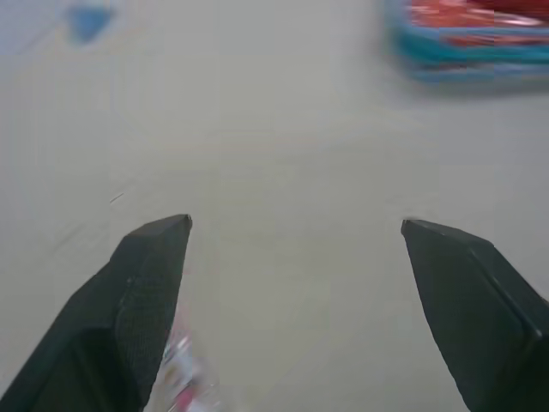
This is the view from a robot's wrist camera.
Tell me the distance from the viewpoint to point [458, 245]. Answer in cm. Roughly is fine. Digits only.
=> 7
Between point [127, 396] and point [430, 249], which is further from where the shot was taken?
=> point [430, 249]
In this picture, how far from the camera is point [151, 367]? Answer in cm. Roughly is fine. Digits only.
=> 7
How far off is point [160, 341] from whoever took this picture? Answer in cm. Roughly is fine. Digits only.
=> 8
